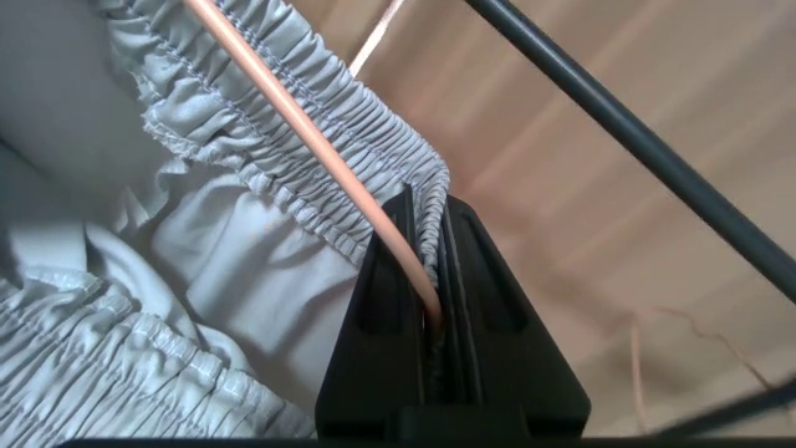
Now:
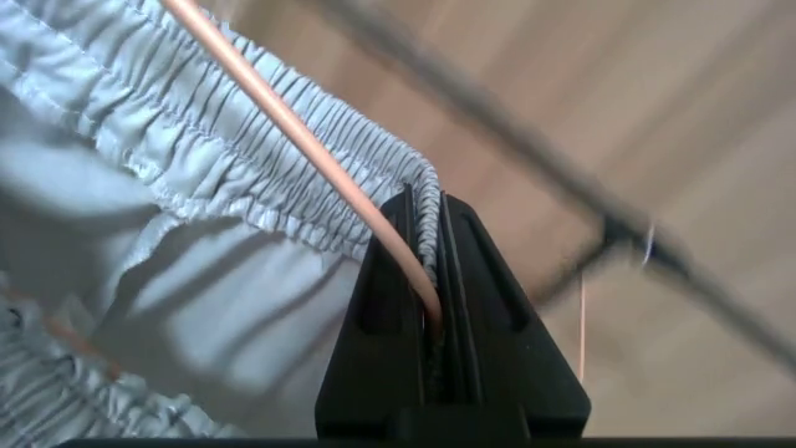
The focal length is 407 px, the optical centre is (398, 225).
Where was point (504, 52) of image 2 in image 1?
[681, 110]
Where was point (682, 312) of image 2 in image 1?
out of view
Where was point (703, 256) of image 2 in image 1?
out of view
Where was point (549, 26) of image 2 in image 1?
[746, 87]
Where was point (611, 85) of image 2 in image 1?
out of view
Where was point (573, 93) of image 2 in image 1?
[763, 165]
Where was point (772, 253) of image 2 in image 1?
out of view
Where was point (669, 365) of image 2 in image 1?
out of view
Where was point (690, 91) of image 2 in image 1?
out of view
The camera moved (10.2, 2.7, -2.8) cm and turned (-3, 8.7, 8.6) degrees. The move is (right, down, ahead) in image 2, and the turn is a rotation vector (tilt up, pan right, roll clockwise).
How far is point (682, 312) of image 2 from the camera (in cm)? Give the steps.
In image 1: out of view, so can't triangulate
Depth ≈ 70.5 cm
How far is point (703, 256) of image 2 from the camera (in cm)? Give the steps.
In image 1: out of view, so can't triangulate
Depth ≈ 65.0 cm
